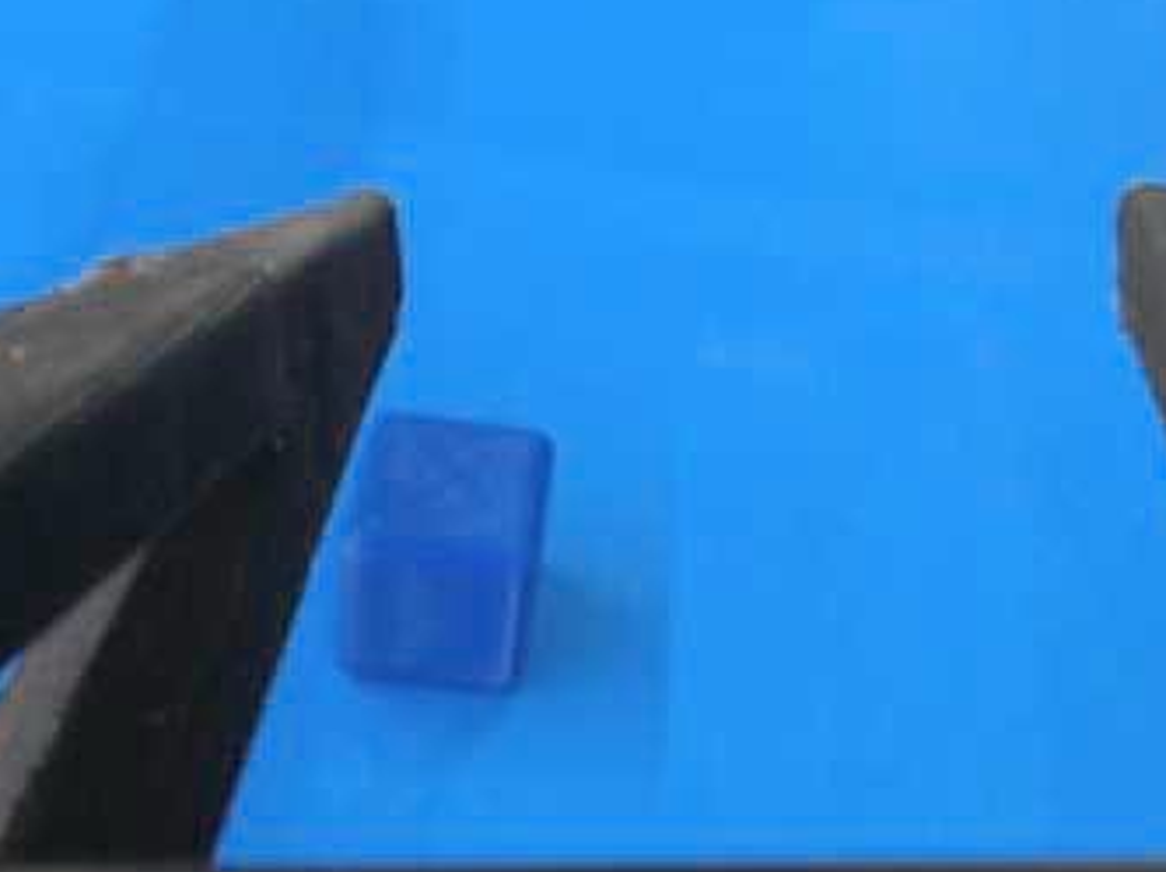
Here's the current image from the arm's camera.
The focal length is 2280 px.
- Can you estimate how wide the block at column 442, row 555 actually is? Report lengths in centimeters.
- 4 cm
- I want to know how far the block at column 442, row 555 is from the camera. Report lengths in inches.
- Depth: 17 in.
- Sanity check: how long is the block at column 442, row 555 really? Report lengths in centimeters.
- I make the block at column 442, row 555 about 6 cm.
